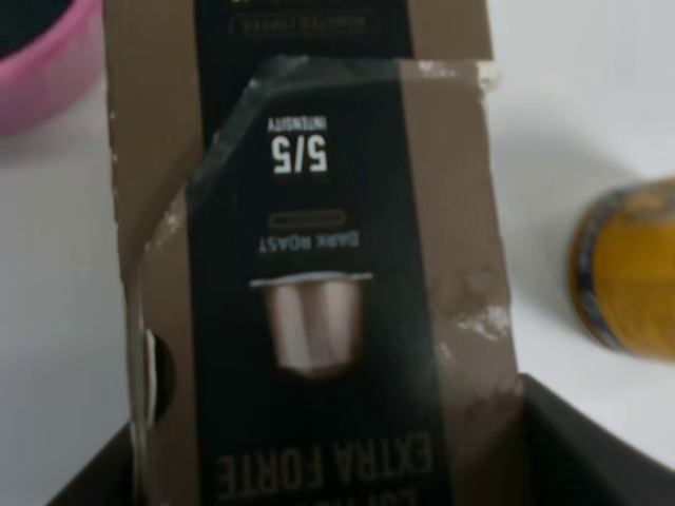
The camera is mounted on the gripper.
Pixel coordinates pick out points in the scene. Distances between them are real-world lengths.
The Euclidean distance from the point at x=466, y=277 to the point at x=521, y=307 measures 162mm.
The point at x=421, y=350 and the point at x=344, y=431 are 15mm apart.
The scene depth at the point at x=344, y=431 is 82mm.
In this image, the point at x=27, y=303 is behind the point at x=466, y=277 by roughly 102mm.
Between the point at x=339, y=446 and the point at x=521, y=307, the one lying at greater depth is the point at x=521, y=307.
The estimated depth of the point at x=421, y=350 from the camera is 86mm.
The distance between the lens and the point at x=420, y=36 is 95mm.
